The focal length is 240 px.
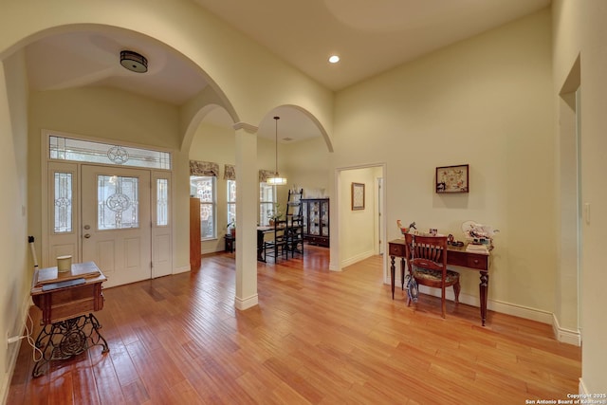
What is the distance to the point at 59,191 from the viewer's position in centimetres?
344

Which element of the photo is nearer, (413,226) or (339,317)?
(339,317)

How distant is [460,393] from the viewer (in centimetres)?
167

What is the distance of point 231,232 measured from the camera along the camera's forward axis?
6.47m

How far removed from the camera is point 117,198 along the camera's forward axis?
13.0ft

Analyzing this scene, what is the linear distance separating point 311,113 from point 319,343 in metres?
3.36

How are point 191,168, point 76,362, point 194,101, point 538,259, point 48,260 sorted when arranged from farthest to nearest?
point 191,168, point 194,101, point 48,260, point 538,259, point 76,362

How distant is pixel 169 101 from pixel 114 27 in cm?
278

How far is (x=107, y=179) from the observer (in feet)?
12.7

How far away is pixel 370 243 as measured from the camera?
5.83m

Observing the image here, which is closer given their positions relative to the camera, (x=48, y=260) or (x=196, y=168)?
(x=48, y=260)

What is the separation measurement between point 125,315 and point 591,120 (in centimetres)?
455

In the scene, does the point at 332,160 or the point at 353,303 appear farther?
the point at 332,160

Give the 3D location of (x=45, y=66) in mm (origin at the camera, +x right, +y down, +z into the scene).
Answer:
(-3189, -1673, 2916)

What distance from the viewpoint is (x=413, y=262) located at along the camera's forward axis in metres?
2.95

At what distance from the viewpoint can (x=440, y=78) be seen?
335cm

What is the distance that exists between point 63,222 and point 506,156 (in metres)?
6.06

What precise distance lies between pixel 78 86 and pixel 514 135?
5.98 meters

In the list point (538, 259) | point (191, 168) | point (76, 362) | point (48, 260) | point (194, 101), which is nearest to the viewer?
point (76, 362)

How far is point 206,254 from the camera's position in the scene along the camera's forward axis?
19.7ft

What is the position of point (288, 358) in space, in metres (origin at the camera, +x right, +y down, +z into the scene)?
(-0.13, 1.37, 2.06)

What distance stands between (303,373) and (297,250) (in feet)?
14.6

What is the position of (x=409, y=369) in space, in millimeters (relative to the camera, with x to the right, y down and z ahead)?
(861, 1359, 1924)
